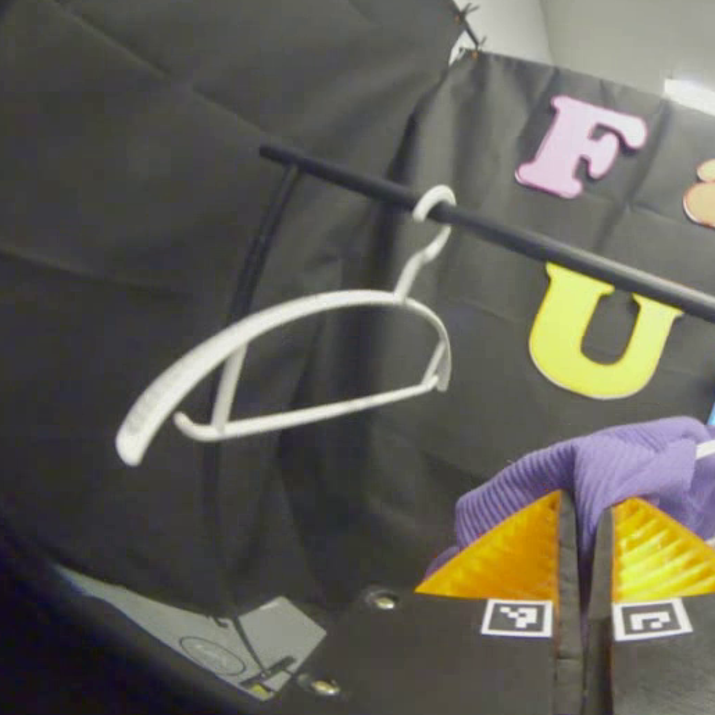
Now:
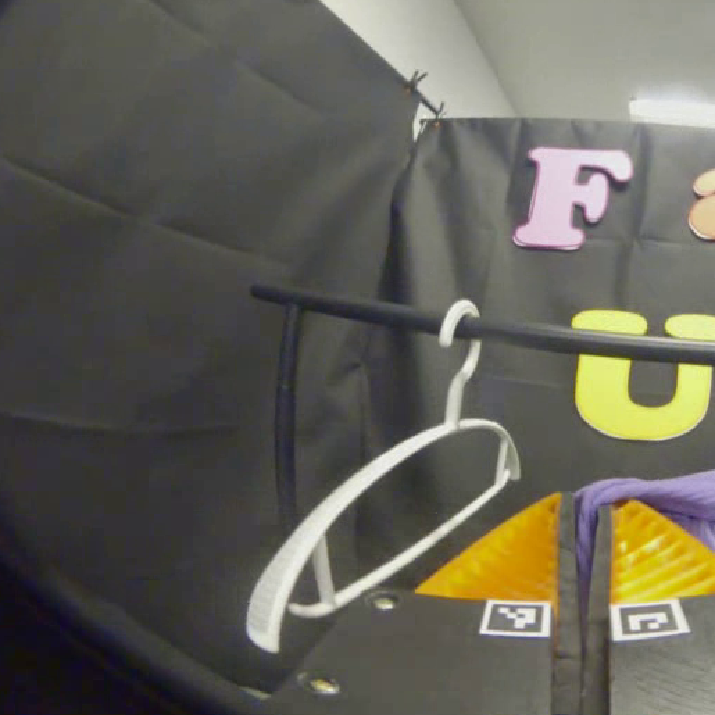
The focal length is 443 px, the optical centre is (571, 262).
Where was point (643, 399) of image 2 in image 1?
[593, 353]
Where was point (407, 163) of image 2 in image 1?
[436, 82]
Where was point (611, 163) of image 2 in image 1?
[627, 128]
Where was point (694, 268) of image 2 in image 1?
[677, 245]
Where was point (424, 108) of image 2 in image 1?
[466, 38]
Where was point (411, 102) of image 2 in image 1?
[457, 29]
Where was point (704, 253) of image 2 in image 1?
[689, 233]
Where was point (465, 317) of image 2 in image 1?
[443, 202]
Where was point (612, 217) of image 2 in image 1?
[613, 177]
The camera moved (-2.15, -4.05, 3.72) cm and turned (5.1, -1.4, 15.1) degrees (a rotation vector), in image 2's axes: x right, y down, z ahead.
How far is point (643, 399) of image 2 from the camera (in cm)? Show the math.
Match in image 1: (593, 353)
Lens distortion: too large to triangulate
Estimated depth ≈ 88.9 cm
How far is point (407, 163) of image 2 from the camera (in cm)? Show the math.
Match in image 1: (436, 82)
Lens distortion: too large to triangulate
Estimated depth ≈ 121.5 cm
